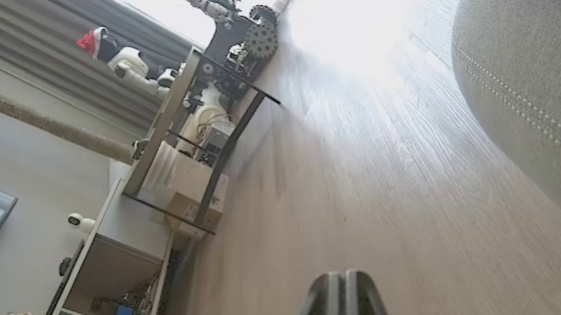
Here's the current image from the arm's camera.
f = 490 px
What's the straight distance from pixel column 279, row 140 over to the metal rack at column 211, row 127?
Options: 1.42 metres | 2.17 metres | 0.93 metres
0.93 metres
Does pixel column 37, row 249 lie beyond 6 metres of the camera?
Options: No | Yes
No
Checking: how far is the metal rack at column 211, row 127 from my camera right now?
Options: 4.28 metres | 2.16 metres | 3.04 metres
3.04 metres
Depth difference? pixel column 181, row 44 vs. pixel column 252, row 248.
Options: 0.99 metres | 0.50 metres | 1.99 metres
1.99 metres
Report the depth value at pixel column 279, row 140.
Options: 3.18 metres | 2.21 metres
2.21 metres
